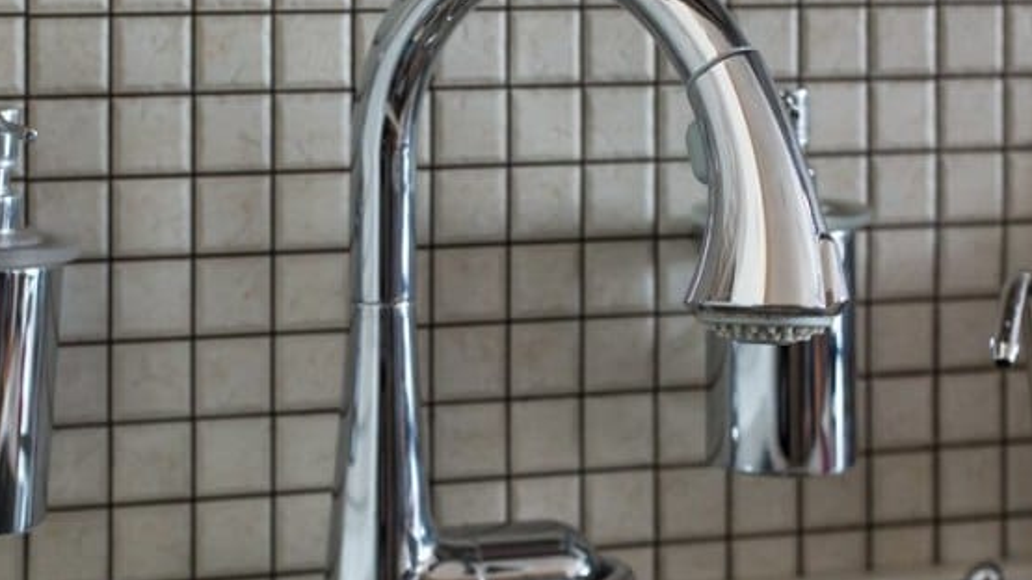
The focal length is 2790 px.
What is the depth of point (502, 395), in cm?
141.7
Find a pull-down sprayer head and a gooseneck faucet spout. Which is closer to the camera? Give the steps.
Pull-down sprayer head: at (759, 216), depth ≈ 113.0 cm
Gooseneck faucet spout: at (380, 432), depth ≈ 131.9 cm
Compare the depths: 113.0 < 131.9
Answer: pull-down sprayer head
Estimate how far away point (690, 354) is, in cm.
144.4
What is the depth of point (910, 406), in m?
1.484
